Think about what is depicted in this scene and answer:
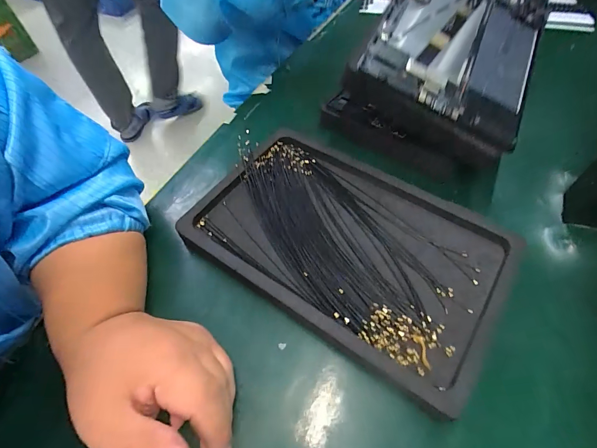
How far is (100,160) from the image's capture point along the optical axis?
241 mm

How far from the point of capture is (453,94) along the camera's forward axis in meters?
0.289

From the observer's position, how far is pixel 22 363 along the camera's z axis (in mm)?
257

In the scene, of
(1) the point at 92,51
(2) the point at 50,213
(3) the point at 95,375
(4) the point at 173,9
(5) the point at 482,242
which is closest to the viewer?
(3) the point at 95,375

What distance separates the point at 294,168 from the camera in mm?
329

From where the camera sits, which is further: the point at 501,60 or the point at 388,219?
the point at 501,60

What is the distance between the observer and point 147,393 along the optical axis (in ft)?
0.565

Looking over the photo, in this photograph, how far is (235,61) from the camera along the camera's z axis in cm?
60.5

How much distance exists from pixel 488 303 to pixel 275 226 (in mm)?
175

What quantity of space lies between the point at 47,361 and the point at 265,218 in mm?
204

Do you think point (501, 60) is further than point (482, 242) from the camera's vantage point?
Yes

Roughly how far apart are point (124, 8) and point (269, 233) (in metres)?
2.242

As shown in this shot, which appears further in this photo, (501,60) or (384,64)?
(501,60)

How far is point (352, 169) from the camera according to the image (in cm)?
31.8

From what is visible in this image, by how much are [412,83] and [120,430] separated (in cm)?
31.4

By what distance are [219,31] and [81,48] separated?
1175mm

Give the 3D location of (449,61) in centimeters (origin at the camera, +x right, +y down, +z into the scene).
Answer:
(13.6, -14.6, 30.4)

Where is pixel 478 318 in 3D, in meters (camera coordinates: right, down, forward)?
(0.129, 0.068, 0.242)

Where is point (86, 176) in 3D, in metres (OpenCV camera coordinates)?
(-0.148, -0.033, 0.235)

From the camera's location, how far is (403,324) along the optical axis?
0.237 m

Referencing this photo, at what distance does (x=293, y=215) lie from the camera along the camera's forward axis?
299 mm

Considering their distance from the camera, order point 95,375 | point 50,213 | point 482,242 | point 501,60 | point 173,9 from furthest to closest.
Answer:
point 173,9
point 501,60
point 482,242
point 50,213
point 95,375

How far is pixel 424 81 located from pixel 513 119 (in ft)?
0.286
